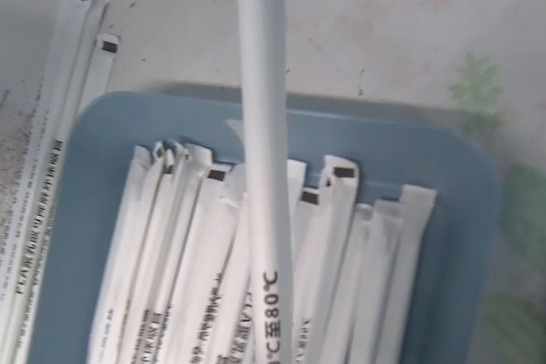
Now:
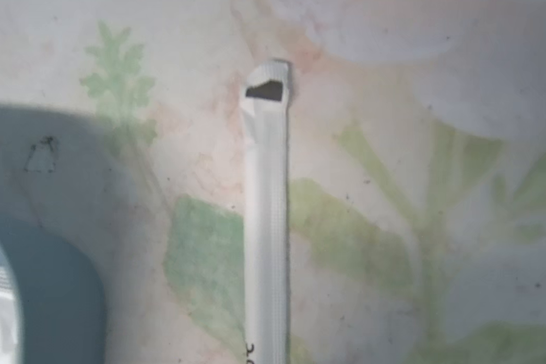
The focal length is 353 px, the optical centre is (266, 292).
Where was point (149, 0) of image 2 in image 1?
[504, 39]
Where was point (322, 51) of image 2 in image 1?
out of view
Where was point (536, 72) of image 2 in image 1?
out of view
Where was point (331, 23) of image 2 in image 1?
out of view
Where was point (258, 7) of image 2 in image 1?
out of view
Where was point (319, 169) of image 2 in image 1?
out of view
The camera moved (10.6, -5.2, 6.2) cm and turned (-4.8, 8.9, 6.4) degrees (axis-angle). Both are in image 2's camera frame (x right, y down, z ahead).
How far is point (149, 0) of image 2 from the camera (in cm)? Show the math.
Match in image 1: (504, 39)
Lens distortion: small, but non-square pixels can throw off triangulation
Depth ≈ 10.5 cm
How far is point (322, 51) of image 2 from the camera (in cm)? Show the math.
Match in image 1: out of view, so can't triangulate
Depth ≈ 10.2 cm
